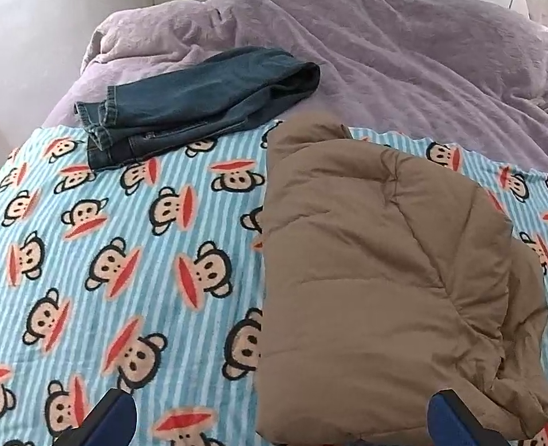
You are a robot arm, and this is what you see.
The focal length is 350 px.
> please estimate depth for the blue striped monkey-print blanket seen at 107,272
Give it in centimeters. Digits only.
41.3
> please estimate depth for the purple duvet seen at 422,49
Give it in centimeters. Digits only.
82.9
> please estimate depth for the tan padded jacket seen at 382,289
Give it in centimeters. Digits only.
27.8
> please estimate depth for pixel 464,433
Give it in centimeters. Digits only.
7.6
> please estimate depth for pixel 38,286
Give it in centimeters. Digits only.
40.4
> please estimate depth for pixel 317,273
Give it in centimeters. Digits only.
29.5
